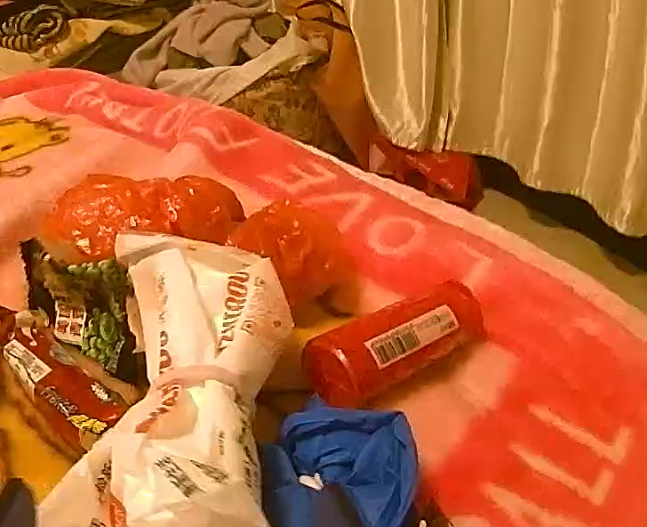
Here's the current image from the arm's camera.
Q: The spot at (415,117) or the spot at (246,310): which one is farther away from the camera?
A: the spot at (415,117)
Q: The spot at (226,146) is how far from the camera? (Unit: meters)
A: ~0.380 meters
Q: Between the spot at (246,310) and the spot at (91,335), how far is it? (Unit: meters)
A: ~0.084 meters
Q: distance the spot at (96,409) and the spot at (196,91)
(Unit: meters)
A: ~1.247 meters
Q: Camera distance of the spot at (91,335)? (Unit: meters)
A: ~0.215 meters
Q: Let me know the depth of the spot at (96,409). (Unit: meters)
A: ~0.183 meters
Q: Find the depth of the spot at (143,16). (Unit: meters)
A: ~1.490 meters
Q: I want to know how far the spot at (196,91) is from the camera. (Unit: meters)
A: ~1.308 meters
